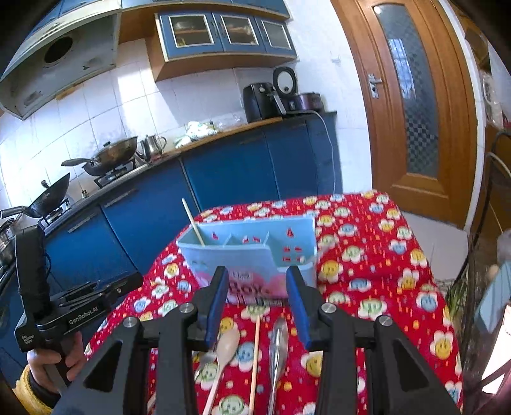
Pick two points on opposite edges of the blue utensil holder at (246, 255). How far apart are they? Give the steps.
Actual size ≈ 11.5 cm
Edges: (244, 219), (250, 298)
Apparent size = √((250 - 244)² + (298 - 219)²) = 79 px
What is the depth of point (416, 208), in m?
1.108
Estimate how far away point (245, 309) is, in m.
0.271
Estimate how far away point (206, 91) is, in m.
1.155
